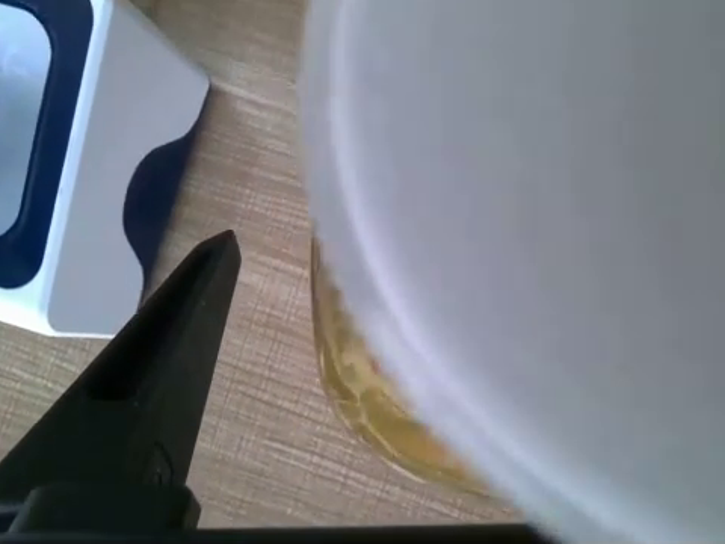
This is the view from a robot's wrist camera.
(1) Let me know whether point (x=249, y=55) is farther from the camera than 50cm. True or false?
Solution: False
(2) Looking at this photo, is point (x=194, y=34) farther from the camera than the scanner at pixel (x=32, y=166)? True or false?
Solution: True
